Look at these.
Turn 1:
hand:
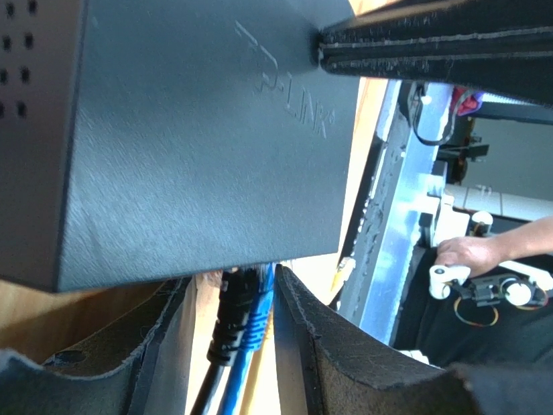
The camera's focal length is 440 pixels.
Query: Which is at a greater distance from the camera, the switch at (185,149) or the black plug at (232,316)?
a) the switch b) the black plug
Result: b
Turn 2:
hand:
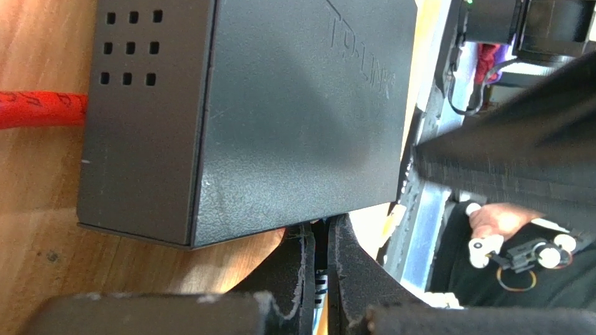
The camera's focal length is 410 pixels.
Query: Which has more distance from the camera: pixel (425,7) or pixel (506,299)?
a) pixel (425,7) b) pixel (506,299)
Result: b
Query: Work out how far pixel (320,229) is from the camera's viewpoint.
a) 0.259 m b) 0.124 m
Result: b
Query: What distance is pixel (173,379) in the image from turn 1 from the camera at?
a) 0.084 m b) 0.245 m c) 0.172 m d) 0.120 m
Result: a
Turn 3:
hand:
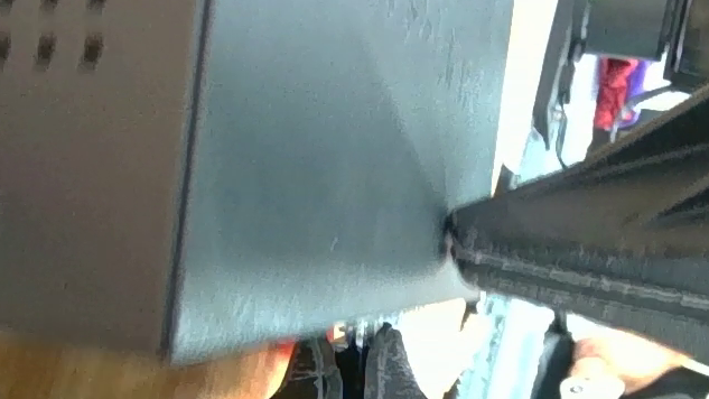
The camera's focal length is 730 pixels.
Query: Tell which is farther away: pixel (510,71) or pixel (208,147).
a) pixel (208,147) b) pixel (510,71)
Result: b
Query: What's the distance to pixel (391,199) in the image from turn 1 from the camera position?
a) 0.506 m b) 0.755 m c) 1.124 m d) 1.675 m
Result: a
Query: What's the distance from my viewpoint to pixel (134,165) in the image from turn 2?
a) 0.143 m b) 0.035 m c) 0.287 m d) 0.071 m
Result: d
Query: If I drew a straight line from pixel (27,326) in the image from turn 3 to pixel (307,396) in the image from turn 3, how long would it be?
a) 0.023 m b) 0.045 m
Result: b
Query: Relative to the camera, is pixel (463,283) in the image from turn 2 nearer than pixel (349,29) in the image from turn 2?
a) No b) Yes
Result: a
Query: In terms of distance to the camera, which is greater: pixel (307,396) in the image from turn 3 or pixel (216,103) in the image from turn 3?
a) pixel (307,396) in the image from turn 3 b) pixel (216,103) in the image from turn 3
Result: a
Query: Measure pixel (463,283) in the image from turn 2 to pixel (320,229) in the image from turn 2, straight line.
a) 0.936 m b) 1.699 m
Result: a
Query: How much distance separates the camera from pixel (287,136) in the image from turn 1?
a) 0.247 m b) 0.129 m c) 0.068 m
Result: b
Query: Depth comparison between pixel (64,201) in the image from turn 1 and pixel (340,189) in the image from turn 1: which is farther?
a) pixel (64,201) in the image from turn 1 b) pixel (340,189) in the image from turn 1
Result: b
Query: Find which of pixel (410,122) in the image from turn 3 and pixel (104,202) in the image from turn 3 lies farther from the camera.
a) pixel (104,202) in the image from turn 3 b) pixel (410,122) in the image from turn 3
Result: b
